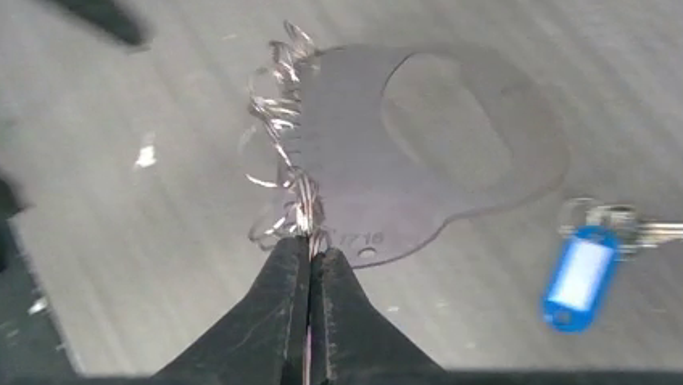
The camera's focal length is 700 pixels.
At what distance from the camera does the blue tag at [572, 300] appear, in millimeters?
~302 mm
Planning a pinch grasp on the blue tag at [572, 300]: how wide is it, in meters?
~0.023 m
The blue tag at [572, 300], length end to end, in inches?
~1.9 in
